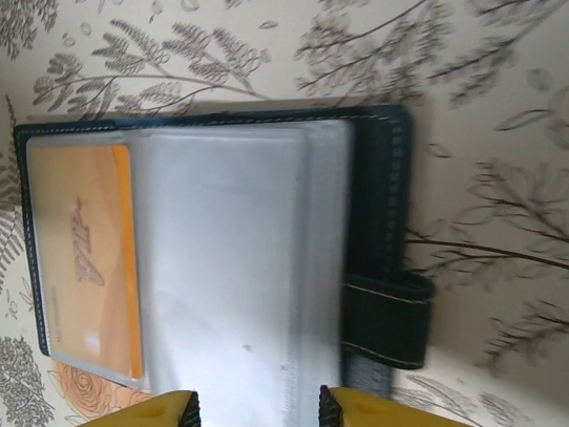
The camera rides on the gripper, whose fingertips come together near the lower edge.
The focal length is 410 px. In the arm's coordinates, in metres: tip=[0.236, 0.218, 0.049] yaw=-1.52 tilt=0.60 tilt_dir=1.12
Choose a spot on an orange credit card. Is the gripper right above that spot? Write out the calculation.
Orange credit card: at (80, 183)
Going straight down, the gripper lands at: (310, 360)
Offset right in the picture ~ -0.089 m
Offset up in the picture ~ 0.052 m
Picture right, in the arm's axes = (cos(yaw), sin(yaw)) = (cos(-1.52), sin(-1.52)) = (0.051, -0.999)
Picture up, in the arm's axes = (-sin(yaw), cos(yaw)) = (0.999, 0.051)
Move = offset right * picture right + offset up * picture up = -0.089 * (0.051, -0.999) + 0.052 * (0.999, 0.051) = (0.047, 0.092) m
New position = tip + move = (0.236, 0.218) + (0.047, 0.092) = (0.283, 0.310) m
Length of the move = sqrt(0.047**2 + 0.092**2) = 0.103 m
Lined up (within 0.02 m)? 0.103 >= 0.02, so no
